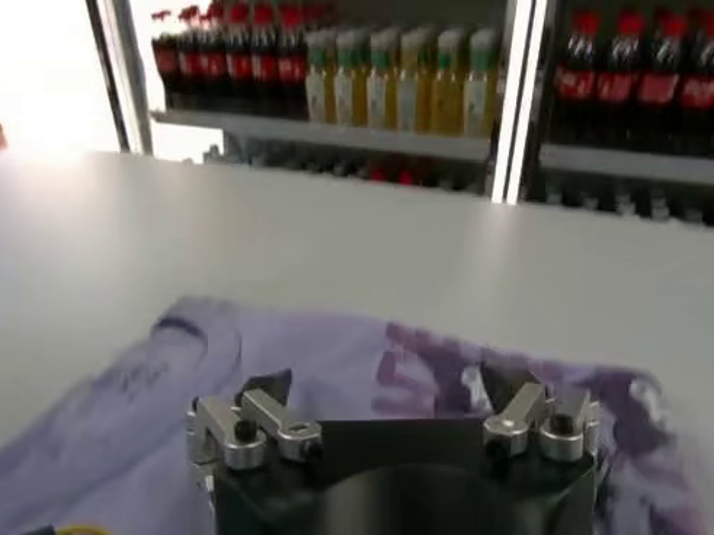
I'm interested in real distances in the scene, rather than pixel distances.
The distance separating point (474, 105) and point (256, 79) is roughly 523 millimeters.
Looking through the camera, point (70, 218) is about 500 millimeters away.
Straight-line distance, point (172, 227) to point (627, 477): 425 millimeters.
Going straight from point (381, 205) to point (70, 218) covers 319 millimeters.
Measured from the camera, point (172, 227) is 478 millimeters away.
